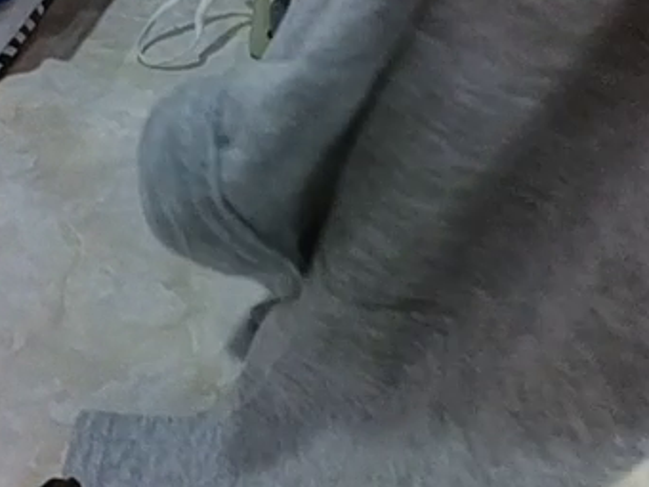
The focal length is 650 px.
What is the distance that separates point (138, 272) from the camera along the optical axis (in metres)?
0.29

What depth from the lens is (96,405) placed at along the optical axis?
24.7 centimetres

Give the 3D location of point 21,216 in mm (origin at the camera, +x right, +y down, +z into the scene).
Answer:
(-150, -11, 300)

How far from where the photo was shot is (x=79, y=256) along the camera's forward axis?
11.52 inches

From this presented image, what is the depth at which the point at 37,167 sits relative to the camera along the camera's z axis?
0.32 m

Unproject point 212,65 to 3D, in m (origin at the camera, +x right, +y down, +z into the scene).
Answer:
(-0.074, -0.116, 0.413)

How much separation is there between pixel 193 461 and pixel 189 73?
0.26 meters

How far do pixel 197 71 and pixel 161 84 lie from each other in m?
0.03

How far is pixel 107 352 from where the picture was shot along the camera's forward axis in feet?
0.87

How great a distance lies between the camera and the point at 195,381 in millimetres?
266

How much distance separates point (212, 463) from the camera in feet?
0.75

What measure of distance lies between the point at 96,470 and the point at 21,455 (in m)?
0.03

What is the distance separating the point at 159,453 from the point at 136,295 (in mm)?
79

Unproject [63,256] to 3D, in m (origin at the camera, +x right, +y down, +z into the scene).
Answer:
(-0.123, 0.008, 0.291)

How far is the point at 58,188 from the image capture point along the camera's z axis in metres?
0.32

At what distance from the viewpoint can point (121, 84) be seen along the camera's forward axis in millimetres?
382
